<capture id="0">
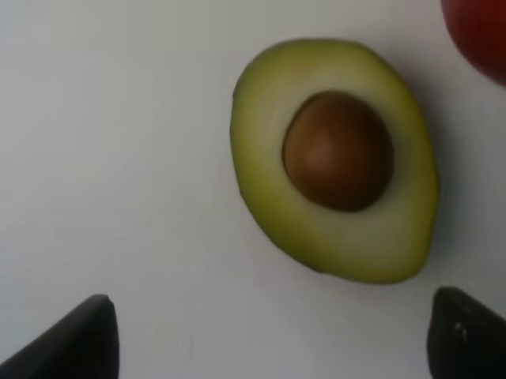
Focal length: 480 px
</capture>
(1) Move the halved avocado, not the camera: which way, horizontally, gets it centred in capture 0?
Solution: left
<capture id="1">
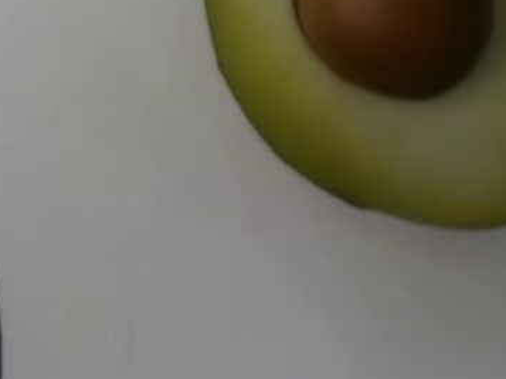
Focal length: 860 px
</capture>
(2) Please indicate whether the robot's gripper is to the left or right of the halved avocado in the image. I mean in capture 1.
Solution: left
